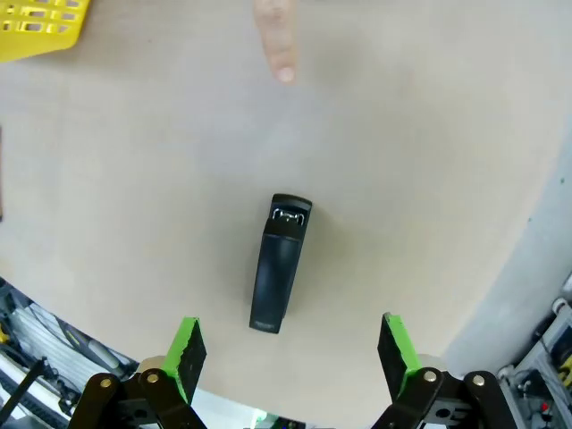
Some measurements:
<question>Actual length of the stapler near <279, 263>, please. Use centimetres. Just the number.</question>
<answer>11.9</answer>
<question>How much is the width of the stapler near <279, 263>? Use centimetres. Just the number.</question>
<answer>2.9</answer>
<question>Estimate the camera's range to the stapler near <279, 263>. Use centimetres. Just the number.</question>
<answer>22.6</answer>
